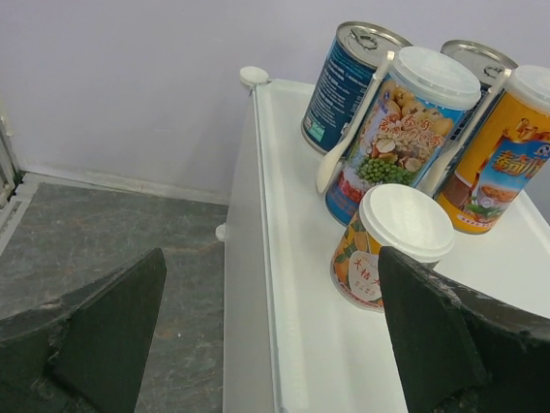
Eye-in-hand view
the colourful can located at (361,45) offset from gripper (L/R) (centimeters; count right as positive): 8
which closer to hand, the orange can located at (534,119) or the white-lidded can located at (396,216): white-lidded can
the colourful can located at (361,45) depth (from camera) (centimeters): 35
